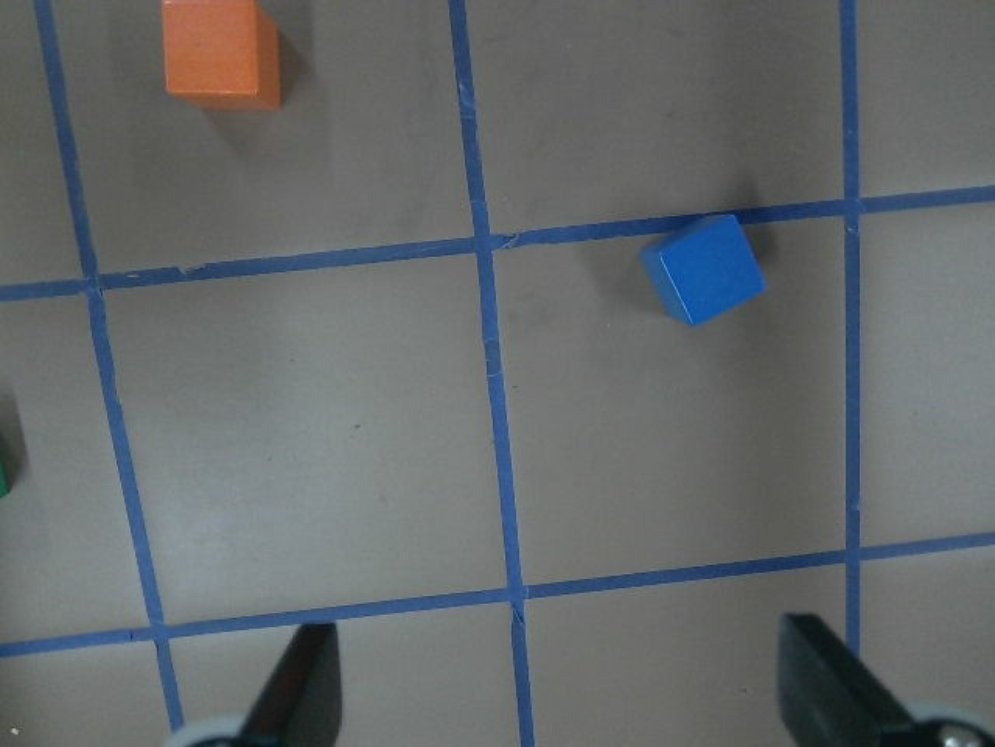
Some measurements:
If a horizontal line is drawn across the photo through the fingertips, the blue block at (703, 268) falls above it.
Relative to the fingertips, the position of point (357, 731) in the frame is lower.
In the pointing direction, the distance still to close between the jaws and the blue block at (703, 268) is 10.4in.
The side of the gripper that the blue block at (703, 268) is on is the right.
